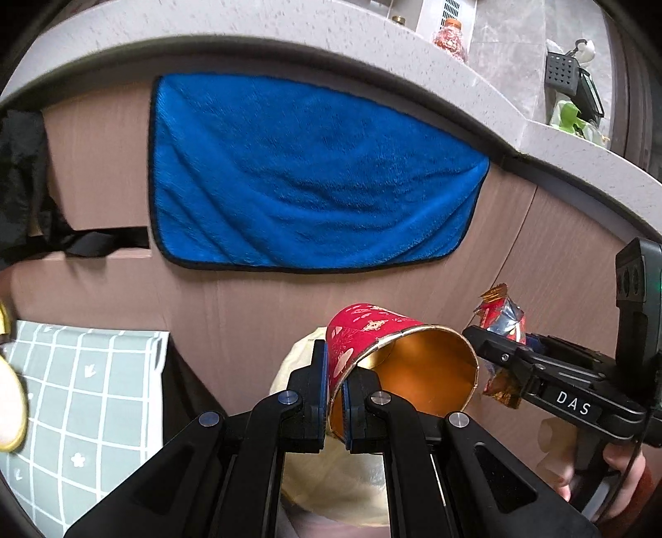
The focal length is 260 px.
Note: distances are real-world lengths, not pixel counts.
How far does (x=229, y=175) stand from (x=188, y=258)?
0.264ft

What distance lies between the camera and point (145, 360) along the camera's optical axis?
0.190 m

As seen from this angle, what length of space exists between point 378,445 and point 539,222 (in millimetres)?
328

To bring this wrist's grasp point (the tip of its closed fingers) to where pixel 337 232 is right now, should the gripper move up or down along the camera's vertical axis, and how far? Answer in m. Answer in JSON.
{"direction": "up", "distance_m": 0.079}

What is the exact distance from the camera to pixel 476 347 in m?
0.145

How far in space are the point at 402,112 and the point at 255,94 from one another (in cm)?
13.0

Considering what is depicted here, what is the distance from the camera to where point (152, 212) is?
0.163 meters

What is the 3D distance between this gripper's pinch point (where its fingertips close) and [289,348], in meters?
0.205

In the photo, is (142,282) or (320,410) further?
(142,282)

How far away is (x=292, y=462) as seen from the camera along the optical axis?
0.167 m

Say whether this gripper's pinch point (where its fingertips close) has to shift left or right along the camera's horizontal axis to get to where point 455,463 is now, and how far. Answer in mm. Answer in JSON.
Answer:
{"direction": "right", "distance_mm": 34}

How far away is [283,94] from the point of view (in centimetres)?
15.1

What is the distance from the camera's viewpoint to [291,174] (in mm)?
190

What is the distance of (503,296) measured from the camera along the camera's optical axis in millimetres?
153

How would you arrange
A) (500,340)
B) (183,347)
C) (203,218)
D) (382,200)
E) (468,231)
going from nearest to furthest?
(500,340) → (203,218) → (382,200) → (183,347) → (468,231)

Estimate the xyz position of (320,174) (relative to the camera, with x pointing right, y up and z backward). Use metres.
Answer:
(-0.009, 0.087, -0.198)

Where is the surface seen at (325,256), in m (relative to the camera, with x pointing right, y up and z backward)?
(-0.007, 0.022, -0.249)

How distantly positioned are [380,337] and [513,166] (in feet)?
1.101

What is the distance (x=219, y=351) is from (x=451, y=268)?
338 mm

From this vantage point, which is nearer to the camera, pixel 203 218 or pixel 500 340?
pixel 500 340

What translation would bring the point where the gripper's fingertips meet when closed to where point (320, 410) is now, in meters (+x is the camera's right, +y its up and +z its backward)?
(-0.003, -0.007, 0.056)

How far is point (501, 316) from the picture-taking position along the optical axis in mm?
148

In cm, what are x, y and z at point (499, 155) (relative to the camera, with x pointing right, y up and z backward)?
(22.3, 16.5, -25.6)

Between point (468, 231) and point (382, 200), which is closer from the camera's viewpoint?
point (382, 200)

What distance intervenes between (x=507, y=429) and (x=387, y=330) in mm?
345

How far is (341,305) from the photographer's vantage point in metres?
0.310

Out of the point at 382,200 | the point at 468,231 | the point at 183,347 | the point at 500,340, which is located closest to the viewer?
the point at 500,340
